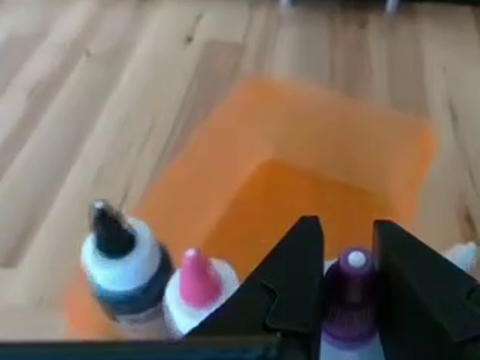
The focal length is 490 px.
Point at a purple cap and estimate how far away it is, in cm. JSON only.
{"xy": [351, 277], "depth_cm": 9.3}
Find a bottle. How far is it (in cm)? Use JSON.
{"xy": [125, 262], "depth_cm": 18.8}
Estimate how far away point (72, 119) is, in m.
0.377
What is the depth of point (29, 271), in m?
0.291
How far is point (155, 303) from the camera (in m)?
0.202
